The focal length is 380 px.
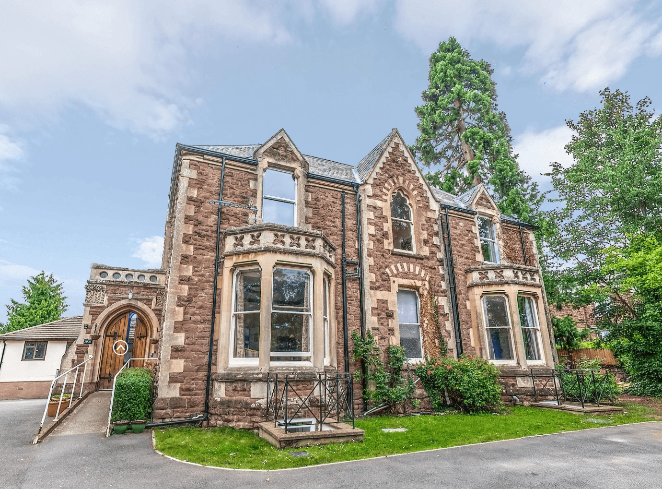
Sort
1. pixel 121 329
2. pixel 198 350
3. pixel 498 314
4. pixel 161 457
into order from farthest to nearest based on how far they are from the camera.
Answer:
pixel 121 329
pixel 498 314
pixel 198 350
pixel 161 457

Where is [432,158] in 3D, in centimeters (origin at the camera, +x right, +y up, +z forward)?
(807, 685, 2992)

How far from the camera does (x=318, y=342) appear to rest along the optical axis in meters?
10.00

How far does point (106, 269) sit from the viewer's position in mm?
16228

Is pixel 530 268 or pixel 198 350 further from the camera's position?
pixel 530 268

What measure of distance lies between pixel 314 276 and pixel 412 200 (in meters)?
6.37

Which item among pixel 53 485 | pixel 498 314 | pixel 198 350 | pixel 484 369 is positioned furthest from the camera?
pixel 498 314

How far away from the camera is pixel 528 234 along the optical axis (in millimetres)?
18044

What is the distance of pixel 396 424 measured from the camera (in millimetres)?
9713

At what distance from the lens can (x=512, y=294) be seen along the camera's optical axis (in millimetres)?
14113

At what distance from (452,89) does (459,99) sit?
36.0 inches

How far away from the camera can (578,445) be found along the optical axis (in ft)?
24.7

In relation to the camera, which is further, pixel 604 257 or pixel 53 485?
pixel 604 257

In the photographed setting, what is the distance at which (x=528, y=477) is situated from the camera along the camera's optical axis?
550 centimetres

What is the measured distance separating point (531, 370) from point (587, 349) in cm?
1102

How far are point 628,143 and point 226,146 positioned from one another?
19067 mm

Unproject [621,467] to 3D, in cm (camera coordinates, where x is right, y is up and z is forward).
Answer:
(461, -354, 596)

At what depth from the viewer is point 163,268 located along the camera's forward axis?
58.3 ft

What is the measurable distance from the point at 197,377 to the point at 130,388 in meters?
1.53

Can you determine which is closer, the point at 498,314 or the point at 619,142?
the point at 498,314

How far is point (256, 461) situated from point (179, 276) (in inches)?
221

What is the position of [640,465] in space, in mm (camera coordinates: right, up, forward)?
(4973, -3553, 6037)

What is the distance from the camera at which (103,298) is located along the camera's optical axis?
16057 mm
